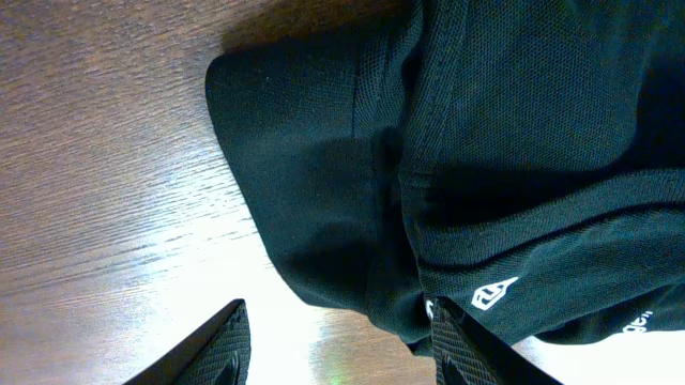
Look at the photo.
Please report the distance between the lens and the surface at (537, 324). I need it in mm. 158 mm
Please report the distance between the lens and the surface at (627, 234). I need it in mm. 128 mm
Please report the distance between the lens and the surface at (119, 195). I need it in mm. 169 mm
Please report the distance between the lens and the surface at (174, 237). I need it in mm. 188 mm
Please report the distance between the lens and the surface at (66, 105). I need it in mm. 140 mm
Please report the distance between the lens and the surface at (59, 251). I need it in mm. 196 mm
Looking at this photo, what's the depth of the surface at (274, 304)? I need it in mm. 226 mm
